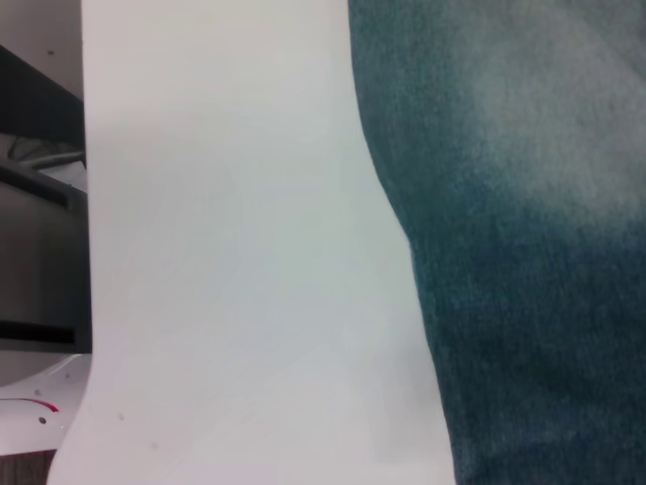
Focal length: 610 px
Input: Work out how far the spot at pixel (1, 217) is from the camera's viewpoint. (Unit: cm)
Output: The spot at pixel (1, 217) has a depth from the camera of 51 cm.
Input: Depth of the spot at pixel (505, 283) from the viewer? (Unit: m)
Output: From the viewpoint of this photo, the spot at pixel (505, 283) is 0.21 m away.
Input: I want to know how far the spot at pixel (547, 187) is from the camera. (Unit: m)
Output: Measured from the camera, the spot at pixel (547, 187) is 0.21 m away.
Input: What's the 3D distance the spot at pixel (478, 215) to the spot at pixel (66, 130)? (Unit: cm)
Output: Going straight from the spot at pixel (478, 215) to the spot at pixel (66, 130) covers 67 cm.
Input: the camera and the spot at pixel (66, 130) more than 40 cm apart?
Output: Yes.
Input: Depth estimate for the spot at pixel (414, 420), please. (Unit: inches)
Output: The z-distance from the camera to the spot at pixel (414, 420) is 8 in.
